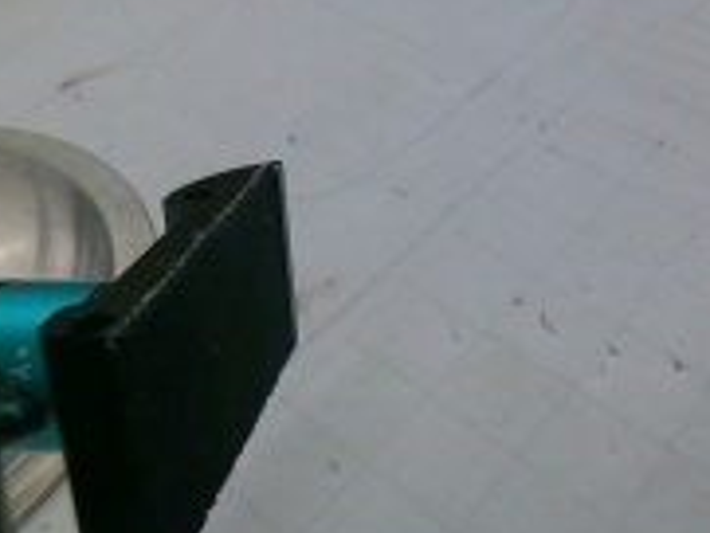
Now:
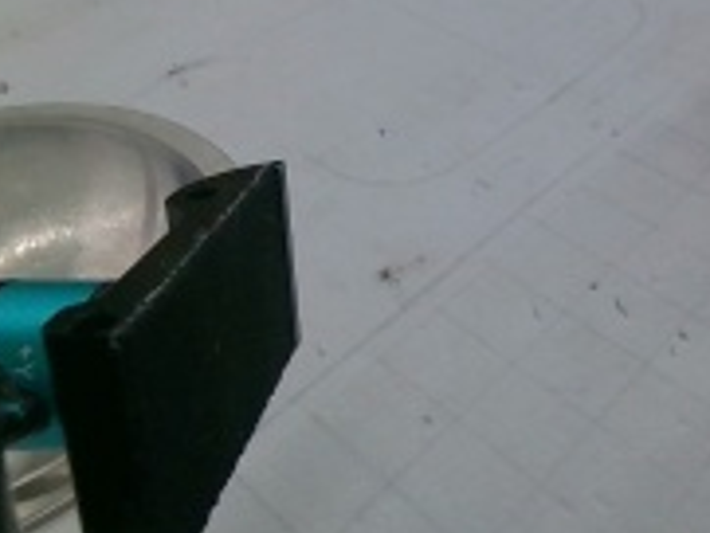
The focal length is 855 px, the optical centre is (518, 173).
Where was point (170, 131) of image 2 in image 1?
[60, 152]
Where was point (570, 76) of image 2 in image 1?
[496, 65]
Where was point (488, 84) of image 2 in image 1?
[407, 79]
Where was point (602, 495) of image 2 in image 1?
out of view
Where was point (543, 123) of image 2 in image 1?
[466, 120]
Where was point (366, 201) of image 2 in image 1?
hidden
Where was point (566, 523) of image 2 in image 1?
out of view
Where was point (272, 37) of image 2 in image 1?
[176, 39]
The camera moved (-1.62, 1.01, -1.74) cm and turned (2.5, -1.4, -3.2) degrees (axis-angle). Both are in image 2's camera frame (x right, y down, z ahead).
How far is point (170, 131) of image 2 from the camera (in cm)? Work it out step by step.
In image 1: (60, 152)
Lens distortion: small
Corrected for the turn = (60, 152) rotated by (-2.5, 1.4, 3.2) degrees = (88, 165)
Shift in x = 88 − 170 = -82 px
Pixels from centre = 88 − 518 = -430 px
Depth = (focal length × move right − pixels from centre × move ahead) / shift = (855 × (-1.62) − (-430) × (-1.74)) / (-82) = (-1385.1 − 748.2) / (-82) = -2133.3 / (-82) = 26.0 cm
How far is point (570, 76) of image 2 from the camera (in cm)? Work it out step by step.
In image 1: (496, 65)
Lens distortion: small
Corrected for the turn = (496, 65) rotated by (-2.5, 1.4, 3.2) degrees = (522, 102)
Shift in x = 522 − 570 = -48 px
Pixels from centre = 522 − 518 = 4 px
Depth = (focal length × move right − pixels from centre × move ahead) / shift = (855 × (-1.62) − 4 × (-1.74)) / (-48) = (-1385.1 − (-6.96)) / (-48) = -1378.14 / (-48) = 28.7 cm
